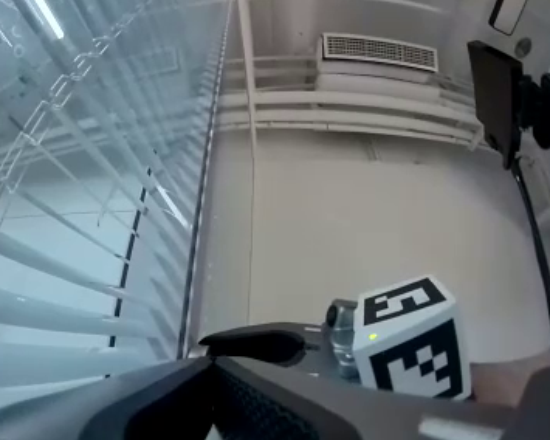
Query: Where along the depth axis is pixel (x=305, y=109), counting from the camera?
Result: Maybe 188.2 centimetres.
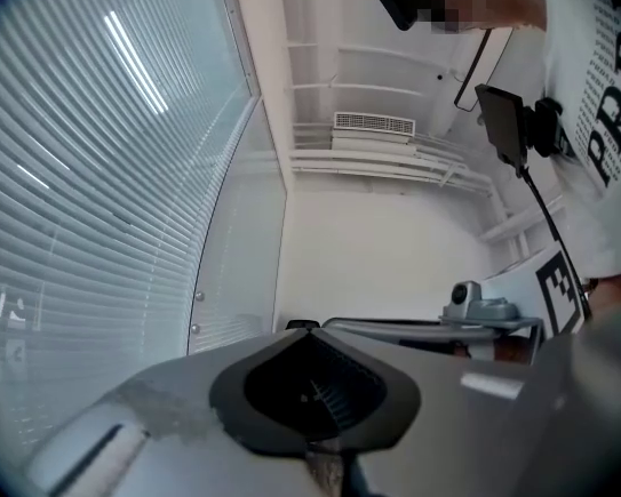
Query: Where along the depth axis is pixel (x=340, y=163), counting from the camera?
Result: Maybe 200.9 centimetres.
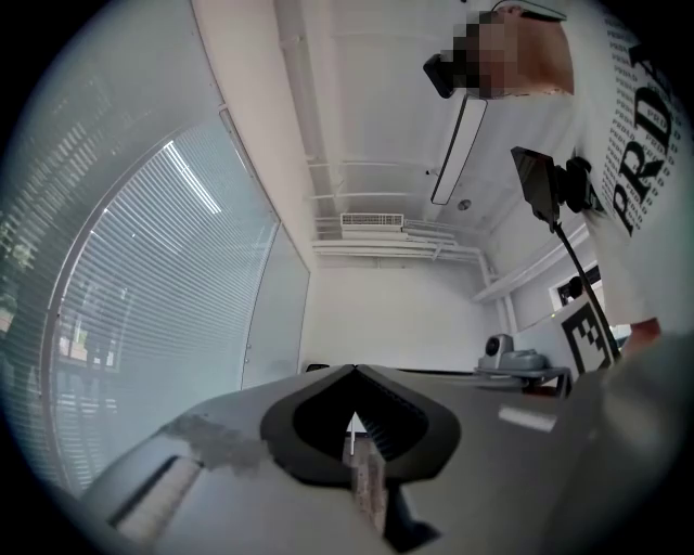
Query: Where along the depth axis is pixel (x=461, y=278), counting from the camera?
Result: Maybe 297.6 centimetres.
